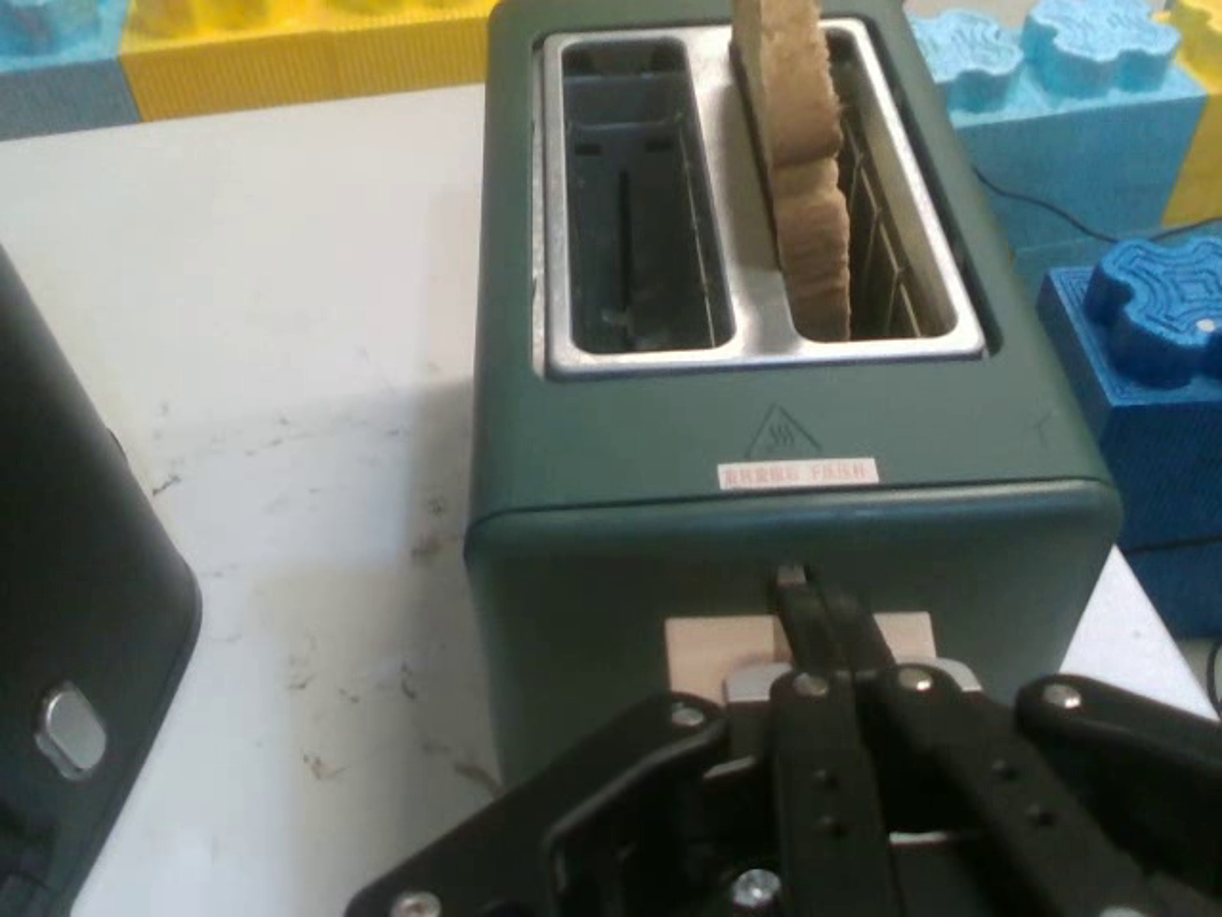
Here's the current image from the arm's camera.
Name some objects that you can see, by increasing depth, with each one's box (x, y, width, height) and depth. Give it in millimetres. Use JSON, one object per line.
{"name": "green toaster", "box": [466, 0, 655, 781], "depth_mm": 226}
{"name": "bread slice", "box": [733, 0, 117, 342], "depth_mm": 241}
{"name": "blue toy block", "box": [1037, 237, 185, 311], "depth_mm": 791}
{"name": "blue toy block", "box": [0, 0, 139, 139], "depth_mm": 834}
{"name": "yellow toy block", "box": [120, 0, 216, 120], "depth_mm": 850}
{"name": "yellow toy block", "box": [325, 0, 171, 96], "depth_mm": 880}
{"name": "blue toy block", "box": [913, 0, 294, 252], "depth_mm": 1038}

